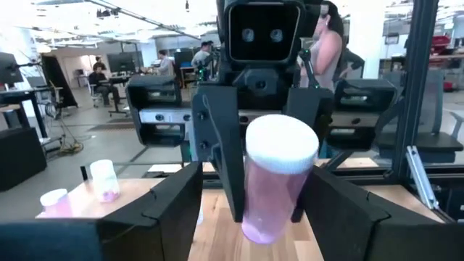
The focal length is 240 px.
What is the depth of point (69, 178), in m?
2.685
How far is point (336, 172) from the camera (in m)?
0.679
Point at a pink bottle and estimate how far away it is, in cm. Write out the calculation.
Location: (283, 141)
Opposite edges: (245, 178), (305, 180)
Span in the image = sqrt((305 - 245)**2 + (180 - 178)**2) = 60 px
Real span ~ 2.3 cm
Distance from the camera = focal length * real span / span in the image = 240 * 2.3 / 60 = 9.2 cm
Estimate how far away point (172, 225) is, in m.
0.065
